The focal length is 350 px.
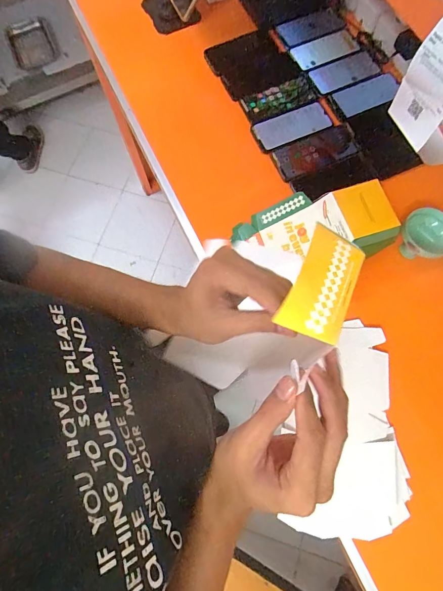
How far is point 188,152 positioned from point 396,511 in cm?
125.1

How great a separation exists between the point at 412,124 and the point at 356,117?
0.311 m

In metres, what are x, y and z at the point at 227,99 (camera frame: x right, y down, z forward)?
(0.021, -0.649, 1.149)

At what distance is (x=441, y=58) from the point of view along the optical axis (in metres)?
0.392

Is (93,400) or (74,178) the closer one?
(93,400)

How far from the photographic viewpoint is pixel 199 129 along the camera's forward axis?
125.4 centimetres

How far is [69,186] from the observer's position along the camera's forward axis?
1.805 meters

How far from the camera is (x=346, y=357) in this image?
0.610m

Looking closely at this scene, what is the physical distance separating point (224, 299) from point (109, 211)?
1.694m

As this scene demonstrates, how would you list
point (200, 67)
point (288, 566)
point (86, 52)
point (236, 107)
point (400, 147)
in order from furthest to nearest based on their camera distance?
point (86, 52), point (288, 566), point (236, 107), point (200, 67), point (400, 147)

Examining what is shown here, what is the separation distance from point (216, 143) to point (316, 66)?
582 mm

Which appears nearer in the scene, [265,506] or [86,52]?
[265,506]

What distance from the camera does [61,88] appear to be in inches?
64.16

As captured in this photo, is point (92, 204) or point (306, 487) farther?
point (92, 204)

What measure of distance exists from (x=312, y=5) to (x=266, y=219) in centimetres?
58.4

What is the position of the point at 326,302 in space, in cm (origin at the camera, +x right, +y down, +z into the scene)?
(7.7, 0.5, 25.2)

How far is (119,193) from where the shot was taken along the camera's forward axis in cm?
175.3

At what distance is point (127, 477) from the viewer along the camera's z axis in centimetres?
24.0

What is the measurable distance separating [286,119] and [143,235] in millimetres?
1218

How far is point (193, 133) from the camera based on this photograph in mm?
1268

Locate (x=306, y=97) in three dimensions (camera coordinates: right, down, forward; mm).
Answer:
(182, -424, 744)

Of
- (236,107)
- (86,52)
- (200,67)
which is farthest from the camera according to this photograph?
(86,52)

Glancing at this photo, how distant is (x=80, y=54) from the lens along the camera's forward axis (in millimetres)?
1737
